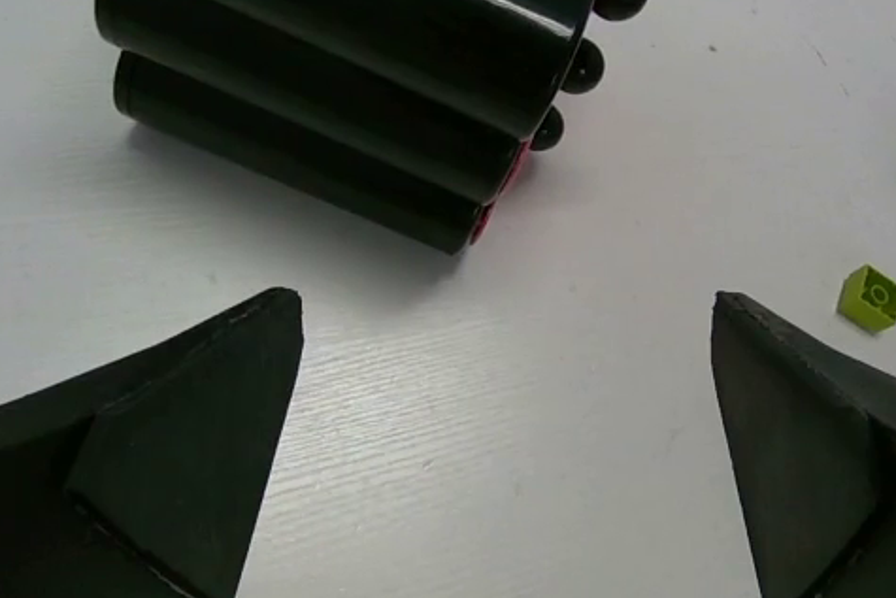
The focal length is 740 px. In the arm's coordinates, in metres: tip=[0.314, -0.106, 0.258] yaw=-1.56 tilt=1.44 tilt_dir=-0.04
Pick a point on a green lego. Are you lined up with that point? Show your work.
Green lego: pixel (872, 297)
Where the gripper would land, going straight down: (338, 516)
Gap right in the picture ≈ 0.329 m
Gap up in the picture ≈ 0.153 m
Picture right, in the arm's axes = (cos(yaw), sin(yaw)) = (cos(-1.56), sin(-1.56)) = (0.011, -1.000)
Picture up, in the arm's axes = (-sin(yaw), cos(yaw)) = (1.000, 0.011)
Move = gap right × picture right + gap up × picture up = 0.329 × (0.011, -1.000) + 0.153 × (1.000, 0.011) = (0.157, -0.327) m
New position = tip + move = (0.314, -0.106) + (0.157, -0.327) = (0.471, -0.433) m
Distance to move = √(0.157² + (-0.327)²) = 0.363 m
Lined up (within 0.02 m)? 0.363 ≥ 0.02, so no
